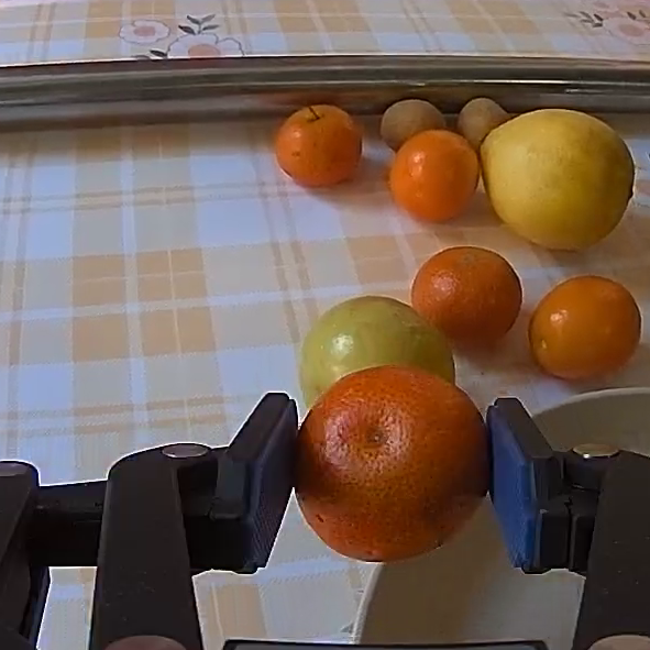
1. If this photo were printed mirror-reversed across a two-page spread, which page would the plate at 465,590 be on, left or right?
left
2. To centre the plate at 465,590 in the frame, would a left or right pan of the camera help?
right
